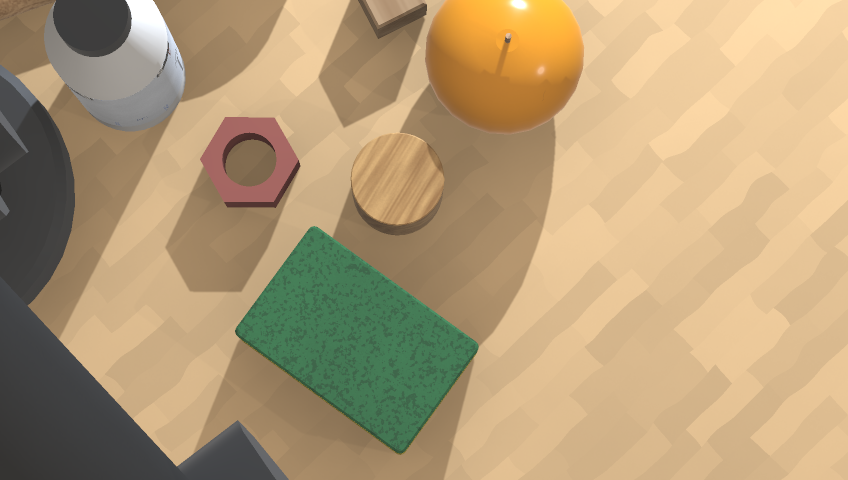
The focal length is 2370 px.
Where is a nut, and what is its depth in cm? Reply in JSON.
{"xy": [241, 133], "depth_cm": 106.6}
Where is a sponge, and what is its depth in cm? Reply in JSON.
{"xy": [357, 340], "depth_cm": 104.2}
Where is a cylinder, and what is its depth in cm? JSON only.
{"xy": [397, 183], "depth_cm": 104.5}
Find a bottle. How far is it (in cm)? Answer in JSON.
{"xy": [116, 60], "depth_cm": 97.0}
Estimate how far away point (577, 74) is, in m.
1.048
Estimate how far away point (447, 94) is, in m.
1.043
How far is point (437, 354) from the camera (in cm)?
104.1
